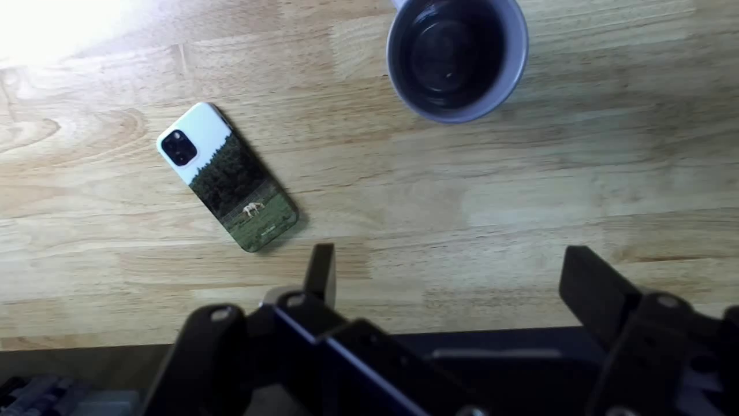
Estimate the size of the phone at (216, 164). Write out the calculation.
Physical size ≈ 14.7 cm
Edge pixels: (178, 119), (277, 235)
Size in pixels = √((277 − 178)² + (235 − 119)²) = 153 px
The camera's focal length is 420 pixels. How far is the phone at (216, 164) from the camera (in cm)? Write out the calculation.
Distance from the camera = focal length × physical size ÷ size in pixels = 420 × 14.7 ÷ 153 = 40.4 cm
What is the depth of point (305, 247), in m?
0.448
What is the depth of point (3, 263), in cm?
49.2
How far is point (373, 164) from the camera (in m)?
0.412
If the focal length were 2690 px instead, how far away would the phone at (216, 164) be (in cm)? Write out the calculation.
Distance from the camera = focal length × physical size ÷ size in pixels = 2690 × 14.7 ÷ 153 = 258.5 cm
